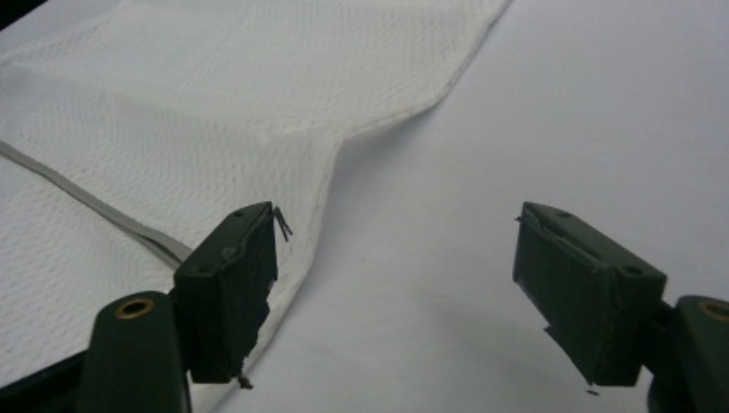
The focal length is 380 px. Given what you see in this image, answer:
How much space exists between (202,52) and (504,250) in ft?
0.899

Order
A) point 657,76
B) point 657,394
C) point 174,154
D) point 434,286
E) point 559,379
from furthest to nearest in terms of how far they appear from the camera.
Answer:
point 174,154
point 657,76
point 434,286
point 559,379
point 657,394

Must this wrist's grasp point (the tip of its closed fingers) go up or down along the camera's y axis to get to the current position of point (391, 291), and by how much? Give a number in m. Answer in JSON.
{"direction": "down", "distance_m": 0.030}

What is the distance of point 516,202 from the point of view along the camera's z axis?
0.551 ft

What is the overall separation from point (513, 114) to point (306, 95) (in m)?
0.125

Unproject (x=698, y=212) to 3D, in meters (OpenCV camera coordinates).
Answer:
(0.134, 0.003, 0.149)

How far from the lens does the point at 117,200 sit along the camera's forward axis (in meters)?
0.223

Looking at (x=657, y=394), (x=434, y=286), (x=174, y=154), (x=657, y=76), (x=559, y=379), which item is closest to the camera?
(x=657, y=394)

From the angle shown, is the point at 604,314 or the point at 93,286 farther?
the point at 93,286

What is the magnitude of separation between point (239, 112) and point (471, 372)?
0.203 meters

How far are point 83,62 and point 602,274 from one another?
0.421 m

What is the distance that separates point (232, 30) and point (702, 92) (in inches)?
12.23

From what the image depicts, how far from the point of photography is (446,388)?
0.136m

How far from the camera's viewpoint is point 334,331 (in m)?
0.154

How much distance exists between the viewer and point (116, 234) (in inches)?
8.18

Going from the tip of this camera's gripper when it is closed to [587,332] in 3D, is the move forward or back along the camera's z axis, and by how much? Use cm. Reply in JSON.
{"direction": "back", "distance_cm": 4.0}

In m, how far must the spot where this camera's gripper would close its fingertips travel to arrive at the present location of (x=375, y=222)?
0.066

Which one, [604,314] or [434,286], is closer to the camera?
[604,314]

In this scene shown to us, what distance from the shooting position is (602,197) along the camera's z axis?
0.161m

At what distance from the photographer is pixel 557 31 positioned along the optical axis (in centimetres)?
21.9

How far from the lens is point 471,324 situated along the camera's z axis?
0.145 metres

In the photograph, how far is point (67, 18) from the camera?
0.397m

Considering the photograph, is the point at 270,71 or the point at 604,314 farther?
the point at 270,71

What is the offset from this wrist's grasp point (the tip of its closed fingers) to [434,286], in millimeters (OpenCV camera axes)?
(21, 27, 44)

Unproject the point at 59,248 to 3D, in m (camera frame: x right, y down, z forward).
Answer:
(-0.174, 0.024, 0.212)

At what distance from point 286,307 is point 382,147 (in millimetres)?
96

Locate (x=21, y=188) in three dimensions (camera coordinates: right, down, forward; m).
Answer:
(-0.229, -0.012, 0.248)
